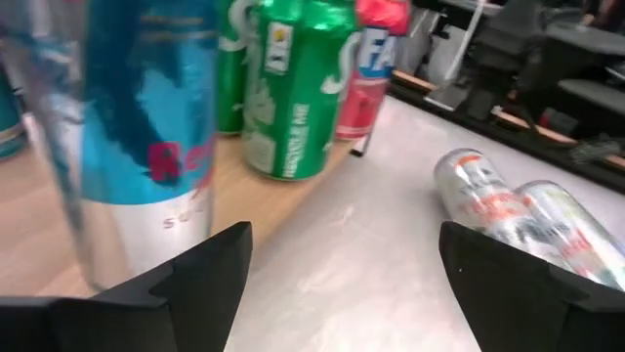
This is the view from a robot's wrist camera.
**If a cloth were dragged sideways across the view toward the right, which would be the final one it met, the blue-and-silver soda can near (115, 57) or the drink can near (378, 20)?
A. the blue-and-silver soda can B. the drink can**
B

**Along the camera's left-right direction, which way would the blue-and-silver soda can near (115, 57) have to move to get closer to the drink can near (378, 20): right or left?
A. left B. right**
B

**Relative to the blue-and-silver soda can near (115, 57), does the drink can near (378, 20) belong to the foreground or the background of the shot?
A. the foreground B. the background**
B

